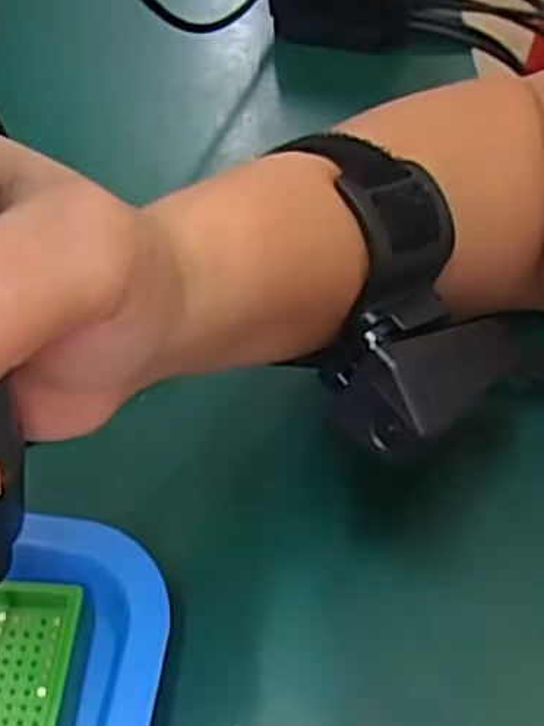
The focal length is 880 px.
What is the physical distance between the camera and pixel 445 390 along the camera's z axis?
270 millimetres

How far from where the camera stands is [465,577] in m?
0.313

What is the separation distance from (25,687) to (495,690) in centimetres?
15.1

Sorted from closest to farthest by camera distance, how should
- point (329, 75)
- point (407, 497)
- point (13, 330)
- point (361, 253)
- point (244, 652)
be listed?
point (13, 330) < point (361, 253) < point (244, 652) < point (407, 497) < point (329, 75)

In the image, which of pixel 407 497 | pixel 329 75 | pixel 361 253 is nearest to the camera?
pixel 361 253

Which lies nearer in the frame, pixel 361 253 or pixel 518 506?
pixel 361 253

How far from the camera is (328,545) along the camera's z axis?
0.315m

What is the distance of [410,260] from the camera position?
27.0cm

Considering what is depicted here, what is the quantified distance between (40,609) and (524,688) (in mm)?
160

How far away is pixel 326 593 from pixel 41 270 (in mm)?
195

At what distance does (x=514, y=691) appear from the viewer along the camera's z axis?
0.957 ft

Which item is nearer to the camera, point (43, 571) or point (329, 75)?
point (43, 571)

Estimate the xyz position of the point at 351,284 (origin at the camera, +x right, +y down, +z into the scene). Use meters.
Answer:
(0.023, -0.023, 0.263)

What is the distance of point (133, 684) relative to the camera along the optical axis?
0.268 m

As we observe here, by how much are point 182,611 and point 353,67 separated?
0.341 m

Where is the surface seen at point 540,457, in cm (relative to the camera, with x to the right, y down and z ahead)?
(10.0, 3.6, 33.6)

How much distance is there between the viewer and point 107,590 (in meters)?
0.282

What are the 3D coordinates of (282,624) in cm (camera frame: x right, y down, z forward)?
(0.4, 9.0, 30.2)

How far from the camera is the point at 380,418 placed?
0.853ft

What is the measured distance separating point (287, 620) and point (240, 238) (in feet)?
0.469

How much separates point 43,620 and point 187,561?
55 mm

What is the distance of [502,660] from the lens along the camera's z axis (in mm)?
297

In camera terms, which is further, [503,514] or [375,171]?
[503,514]
